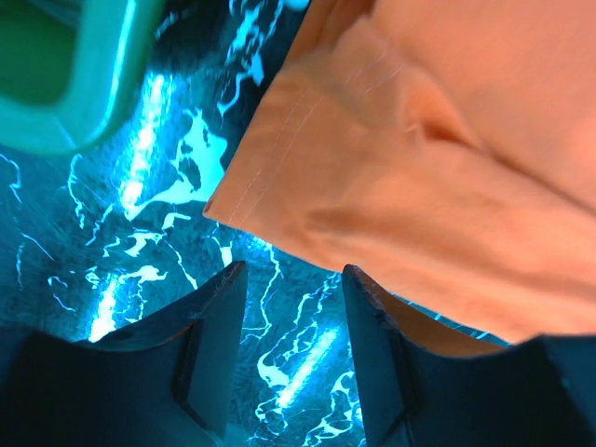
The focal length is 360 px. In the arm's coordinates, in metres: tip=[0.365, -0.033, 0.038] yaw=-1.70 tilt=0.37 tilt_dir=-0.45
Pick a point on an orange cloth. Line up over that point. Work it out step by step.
Orange cloth: at (416, 149)
Going straight down, the gripper lands at: (290, 247)
Gap right in the picture: about 0.050 m
Gap up in the picture: about 0.047 m
Picture right, in the arm's axes = (cos(yaw), sin(yaw)) = (cos(-1.70), sin(-1.70)) = (-0.129, -0.992)
Picture up, in the arm's axes = (-sin(yaw), cos(yaw)) = (0.992, -0.129)
Move = gap right * picture right + gap up * picture up = 0.050 * (-0.129, -0.992) + 0.047 * (0.992, -0.129) = (0.040, -0.056) m
Goal = tip + move = (0.365, -0.033) + (0.040, -0.056) = (0.405, -0.089) m
Length of the move = sqrt(0.040^2 + (-0.056)^2) = 0.069 m
Lined up before the move (within 0.02 m)? 0.069 >= 0.02, so no
